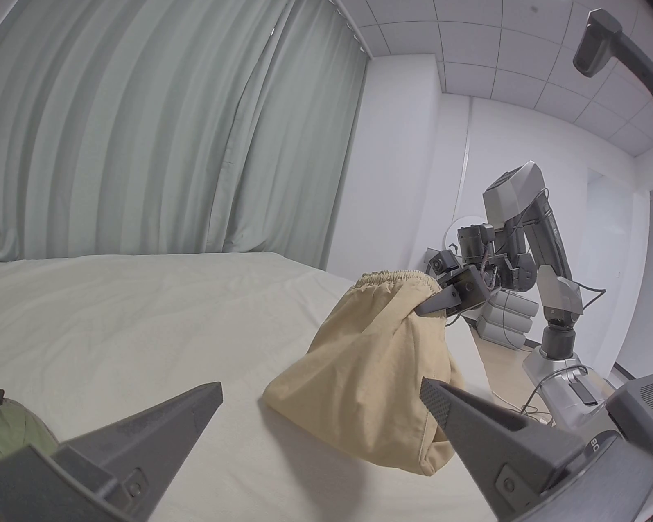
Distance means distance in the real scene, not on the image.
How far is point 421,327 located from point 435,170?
284.2 cm

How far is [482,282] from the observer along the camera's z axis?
241 mm

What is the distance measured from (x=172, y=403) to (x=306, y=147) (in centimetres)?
187.3

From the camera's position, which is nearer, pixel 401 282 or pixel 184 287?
pixel 401 282

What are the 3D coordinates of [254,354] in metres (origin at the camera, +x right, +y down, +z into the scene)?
(-0.146, 0.189, 0.392)

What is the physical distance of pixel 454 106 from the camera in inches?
89.94

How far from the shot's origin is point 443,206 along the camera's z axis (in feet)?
8.004

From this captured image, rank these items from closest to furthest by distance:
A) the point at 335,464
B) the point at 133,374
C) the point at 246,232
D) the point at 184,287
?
the point at 335,464, the point at 133,374, the point at 184,287, the point at 246,232

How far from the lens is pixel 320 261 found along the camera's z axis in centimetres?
233.4

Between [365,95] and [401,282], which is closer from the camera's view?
[401,282]

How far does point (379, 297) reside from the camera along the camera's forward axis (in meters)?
0.284

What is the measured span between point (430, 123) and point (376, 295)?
2.552 m

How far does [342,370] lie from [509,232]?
354 mm

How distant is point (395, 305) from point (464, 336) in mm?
766

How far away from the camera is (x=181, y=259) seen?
92.6cm

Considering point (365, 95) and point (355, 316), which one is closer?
point (355, 316)

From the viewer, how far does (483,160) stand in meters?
2.214

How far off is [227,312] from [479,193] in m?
2.942

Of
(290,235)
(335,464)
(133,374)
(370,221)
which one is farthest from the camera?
(370,221)

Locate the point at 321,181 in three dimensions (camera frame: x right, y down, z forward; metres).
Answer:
(-0.042, -0.750, 1.953)

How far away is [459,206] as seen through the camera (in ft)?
7.799

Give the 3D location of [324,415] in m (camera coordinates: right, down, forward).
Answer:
(0.000, 0.167, 0.195)

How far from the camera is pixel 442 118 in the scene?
2.352 metres
